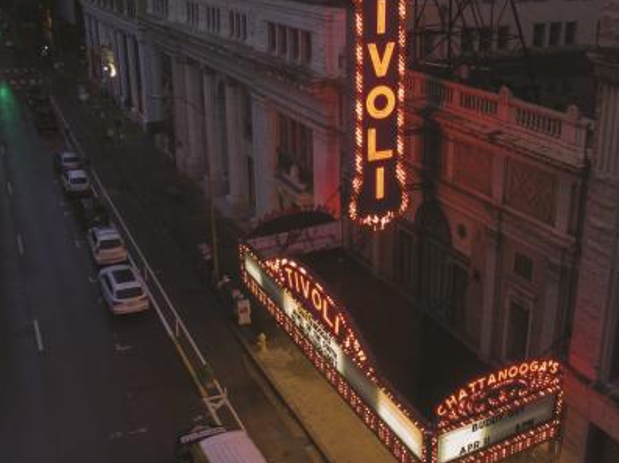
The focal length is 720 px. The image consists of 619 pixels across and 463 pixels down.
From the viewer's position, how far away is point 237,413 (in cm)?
2678

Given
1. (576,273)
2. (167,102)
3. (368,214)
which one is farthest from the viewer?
(167,102)

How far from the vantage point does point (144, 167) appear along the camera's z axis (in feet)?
182

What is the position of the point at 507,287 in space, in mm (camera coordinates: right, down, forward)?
(5836, 1631, 21133)

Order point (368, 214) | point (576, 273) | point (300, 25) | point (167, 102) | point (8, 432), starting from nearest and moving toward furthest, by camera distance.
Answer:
1. point (576, 273)
2. point (368, 214)
3. point (8, 432)
4. point (300, 25)
5. point (167, 102)

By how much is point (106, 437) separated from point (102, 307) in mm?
9840

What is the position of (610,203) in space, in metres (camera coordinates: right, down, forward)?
(6.93, -0.65, 16.29)

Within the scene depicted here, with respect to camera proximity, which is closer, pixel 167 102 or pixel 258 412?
pixel 258 412

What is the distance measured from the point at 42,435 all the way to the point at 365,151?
49.7 ft

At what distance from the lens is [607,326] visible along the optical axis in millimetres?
17299

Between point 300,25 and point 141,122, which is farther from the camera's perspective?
point 141,122

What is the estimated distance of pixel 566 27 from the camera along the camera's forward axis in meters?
39.4

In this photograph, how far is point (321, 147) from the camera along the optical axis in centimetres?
3152

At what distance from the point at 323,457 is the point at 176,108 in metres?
34.7

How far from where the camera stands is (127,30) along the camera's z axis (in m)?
66.9

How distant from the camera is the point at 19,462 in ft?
81.6

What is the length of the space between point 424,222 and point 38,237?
27131mm

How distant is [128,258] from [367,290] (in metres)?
16.8

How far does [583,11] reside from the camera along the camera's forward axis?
39.6 m

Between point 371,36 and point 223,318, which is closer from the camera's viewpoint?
point 371,36

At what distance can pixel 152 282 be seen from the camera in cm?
3708

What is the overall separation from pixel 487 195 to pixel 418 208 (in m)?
3.71

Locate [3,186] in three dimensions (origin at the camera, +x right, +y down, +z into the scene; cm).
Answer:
(-2132, -326, 5200)
